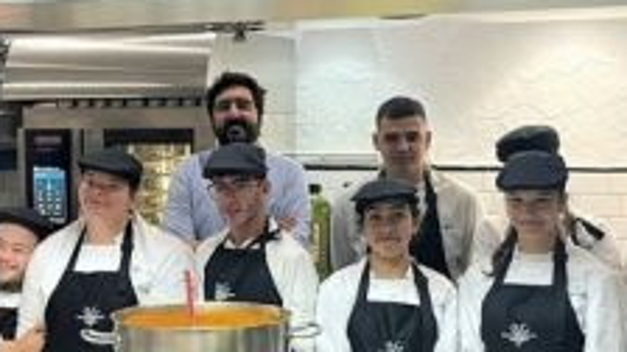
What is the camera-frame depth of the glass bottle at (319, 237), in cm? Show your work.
Edge pixels: (319, 184), (321, 278)
Real size parallel to the image plane ≈ 37.1 cm
Size in the image = √((321 - 319)² + (278 - 184)²) = 94 px
Focal length ≈ 1240 px
Depth = focal length × real size / size in the image = 1240 × 37.1 / 94 = 489.4 cm
